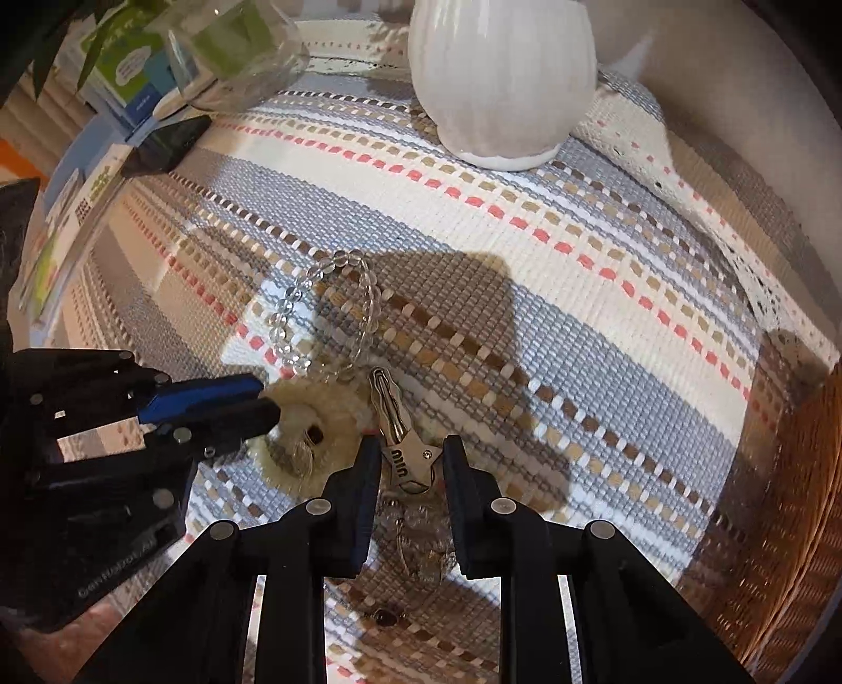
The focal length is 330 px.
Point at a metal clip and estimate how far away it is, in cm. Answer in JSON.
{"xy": [410, 456], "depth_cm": 12.6}
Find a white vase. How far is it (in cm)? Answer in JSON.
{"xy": [510, 110], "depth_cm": 10.4}
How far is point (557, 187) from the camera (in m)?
0.151
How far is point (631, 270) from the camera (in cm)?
13.5
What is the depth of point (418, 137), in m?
0.171
